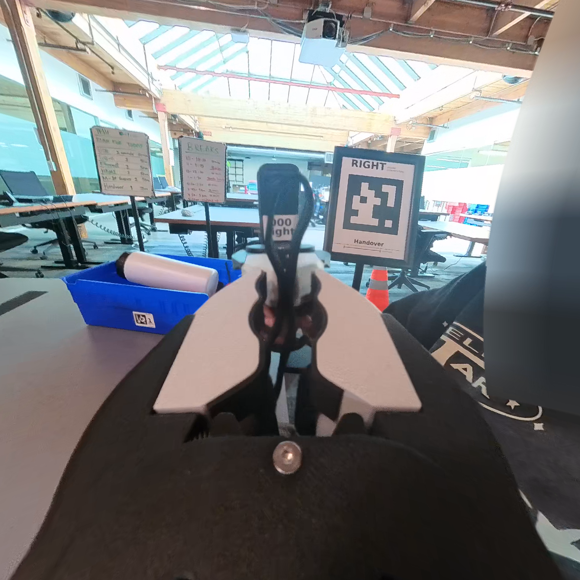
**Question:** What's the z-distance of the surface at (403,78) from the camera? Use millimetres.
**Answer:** Around 4979 mm.

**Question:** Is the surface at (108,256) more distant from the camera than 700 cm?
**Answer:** No.

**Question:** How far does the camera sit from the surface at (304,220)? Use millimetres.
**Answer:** Around 174 mm.

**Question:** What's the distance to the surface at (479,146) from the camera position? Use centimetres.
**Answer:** Around 490.2 cm.

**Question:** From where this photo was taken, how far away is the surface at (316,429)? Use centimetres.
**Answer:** Around 29.6 cm.

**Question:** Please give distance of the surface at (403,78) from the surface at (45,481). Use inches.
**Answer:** Around 276.6 in.

